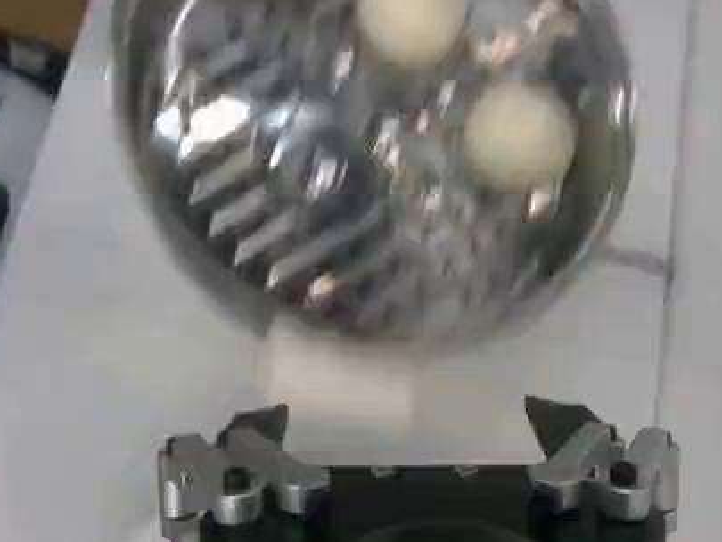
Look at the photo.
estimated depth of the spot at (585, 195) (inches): 13.6
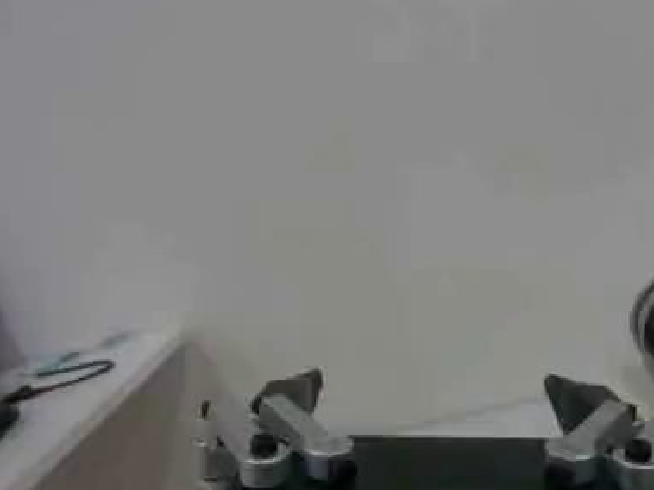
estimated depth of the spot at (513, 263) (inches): 26.0
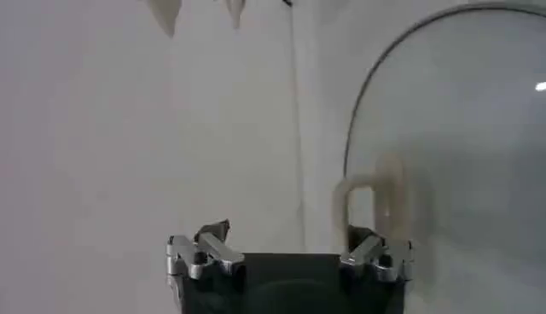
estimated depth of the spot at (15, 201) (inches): 22.2
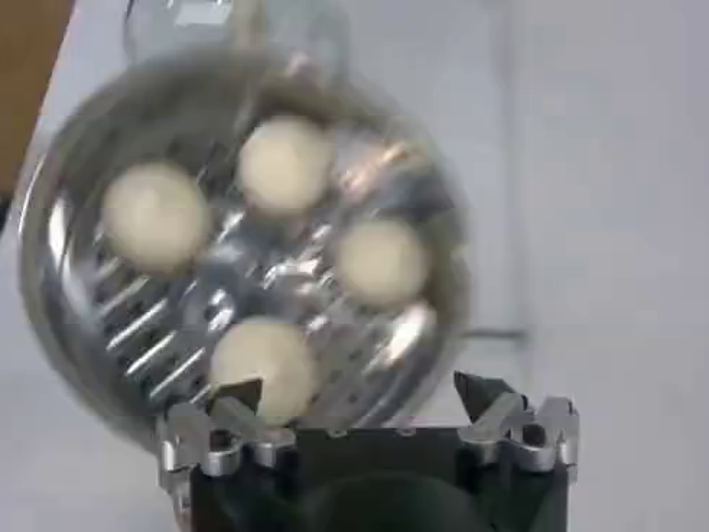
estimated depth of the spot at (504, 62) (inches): 29.1
